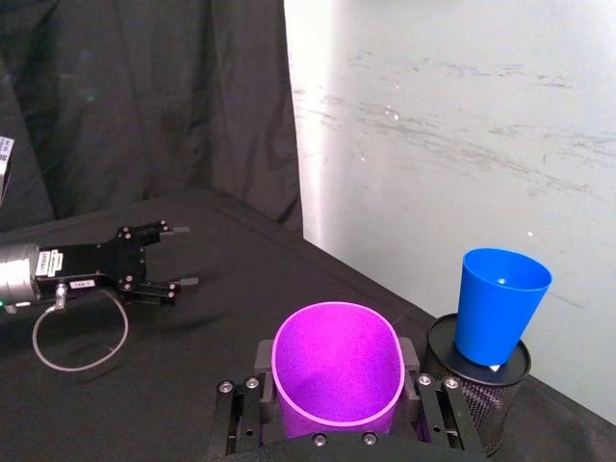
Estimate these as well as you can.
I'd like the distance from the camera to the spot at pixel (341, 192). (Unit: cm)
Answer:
101.0 cm.
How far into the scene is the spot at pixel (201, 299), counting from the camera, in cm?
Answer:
About 52.6 cm.
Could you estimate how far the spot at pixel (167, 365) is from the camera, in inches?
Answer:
Its depth is about 16.6 in.
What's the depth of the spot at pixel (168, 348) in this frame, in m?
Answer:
Somewhere near 0.443 m.
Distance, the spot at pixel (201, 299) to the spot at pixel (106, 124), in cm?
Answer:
About 45.6 cm.
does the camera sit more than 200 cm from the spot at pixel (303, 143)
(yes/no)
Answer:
No
